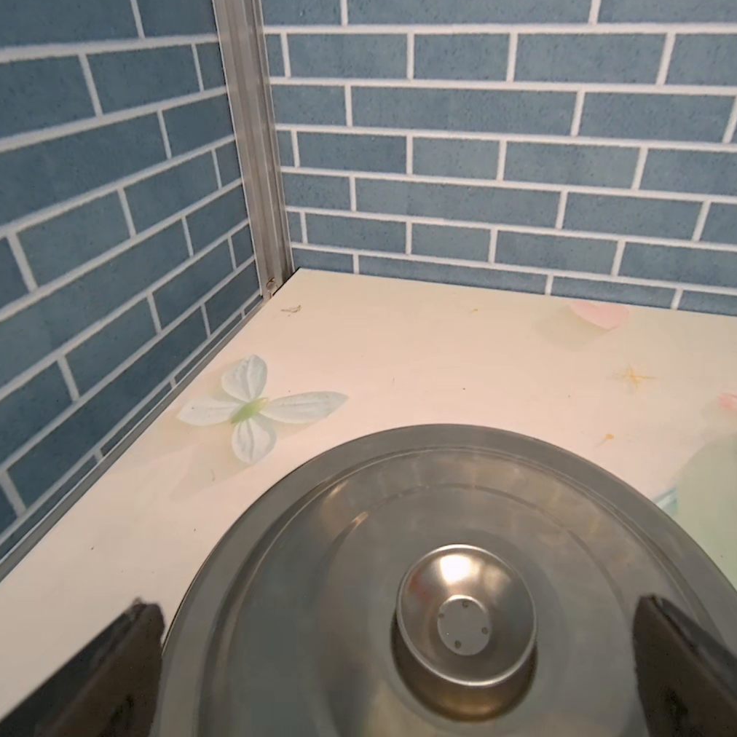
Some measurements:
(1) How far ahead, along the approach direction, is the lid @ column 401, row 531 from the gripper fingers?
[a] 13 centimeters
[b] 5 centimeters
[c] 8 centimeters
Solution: a
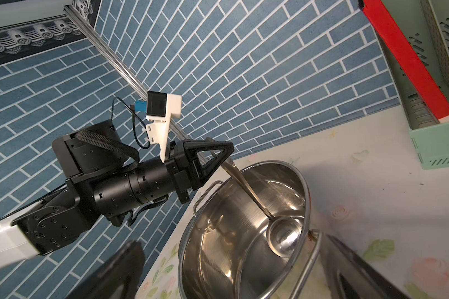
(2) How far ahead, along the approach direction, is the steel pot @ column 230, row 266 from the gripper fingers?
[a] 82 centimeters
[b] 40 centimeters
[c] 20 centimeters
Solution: c
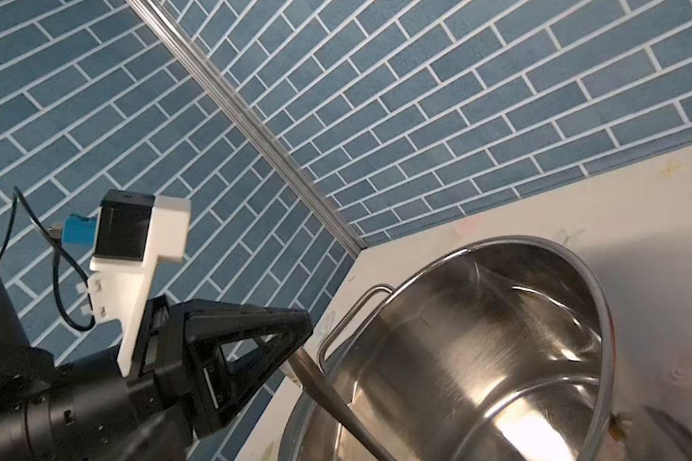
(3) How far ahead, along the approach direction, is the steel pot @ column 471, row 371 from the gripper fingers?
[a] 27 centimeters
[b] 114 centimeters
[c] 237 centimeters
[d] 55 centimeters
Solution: a
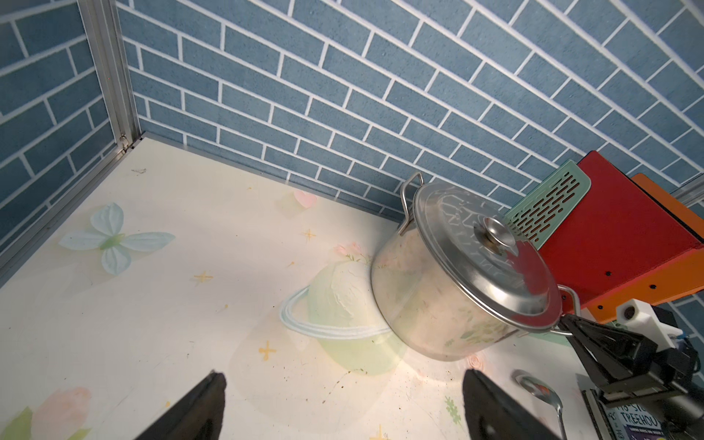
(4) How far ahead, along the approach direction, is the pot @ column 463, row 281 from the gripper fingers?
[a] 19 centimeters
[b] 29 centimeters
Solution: a
